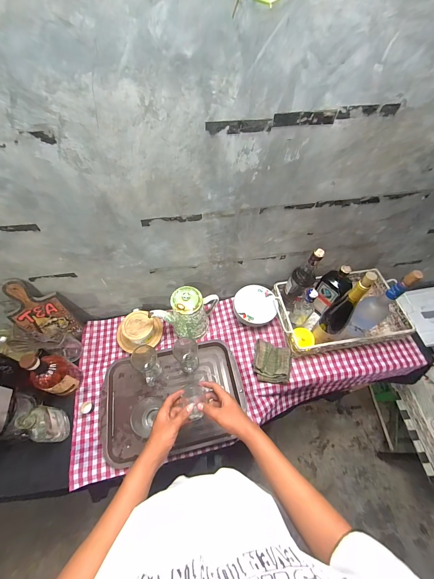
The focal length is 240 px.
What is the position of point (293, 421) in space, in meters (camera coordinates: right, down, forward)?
(0.443, 0.759, 1.377)

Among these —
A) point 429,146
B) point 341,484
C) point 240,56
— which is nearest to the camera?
point 240,56

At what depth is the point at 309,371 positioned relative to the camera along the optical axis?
0.78m

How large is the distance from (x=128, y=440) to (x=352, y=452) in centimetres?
130.7

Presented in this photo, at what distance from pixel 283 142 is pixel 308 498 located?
65.0cm

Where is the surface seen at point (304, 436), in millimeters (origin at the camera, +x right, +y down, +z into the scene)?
(492, 832, 1349)

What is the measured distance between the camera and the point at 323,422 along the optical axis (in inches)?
55.16

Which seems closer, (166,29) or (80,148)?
(166,29)

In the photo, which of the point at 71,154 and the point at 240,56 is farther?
the point at 71,154

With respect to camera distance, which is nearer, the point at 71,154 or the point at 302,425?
the point at 71,154

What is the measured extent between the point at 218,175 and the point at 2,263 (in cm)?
58.9

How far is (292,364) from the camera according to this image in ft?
2.61

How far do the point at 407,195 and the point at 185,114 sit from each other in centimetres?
63.0

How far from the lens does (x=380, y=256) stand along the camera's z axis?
0.90 metres

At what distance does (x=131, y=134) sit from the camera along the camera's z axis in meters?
0.42

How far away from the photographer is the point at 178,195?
53.3 cm

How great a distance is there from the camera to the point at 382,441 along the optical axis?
53.32 inches

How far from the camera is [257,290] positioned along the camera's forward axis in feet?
2.86

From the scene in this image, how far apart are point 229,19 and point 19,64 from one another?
11.50 inches

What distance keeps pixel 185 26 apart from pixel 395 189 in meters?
0.61

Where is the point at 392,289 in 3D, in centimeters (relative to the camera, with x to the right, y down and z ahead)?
(43.3, 0.0, 58.8)

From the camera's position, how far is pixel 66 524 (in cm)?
116.0

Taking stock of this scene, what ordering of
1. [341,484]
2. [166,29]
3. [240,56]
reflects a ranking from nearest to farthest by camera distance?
[166,29] < [240,56] < [341,484]
